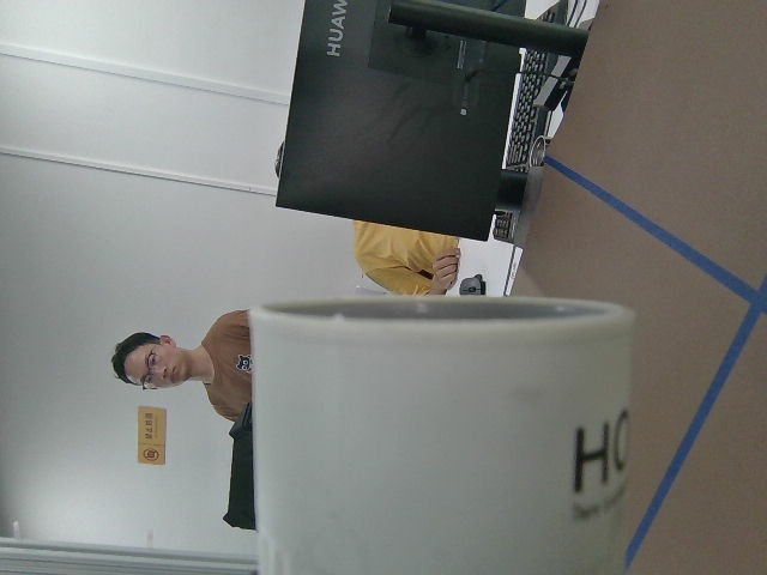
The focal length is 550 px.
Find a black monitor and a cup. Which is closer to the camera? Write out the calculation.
Black monitor: at (398, 119), depth ≈ 78.1 cm
Cup: at (444, 436), depth ≈ 10.3 cm
Depths: 10.3 < 78.1
Closer to the camera: cup
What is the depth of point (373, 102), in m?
0.773
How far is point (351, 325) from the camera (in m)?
0.108
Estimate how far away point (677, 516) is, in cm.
40.6
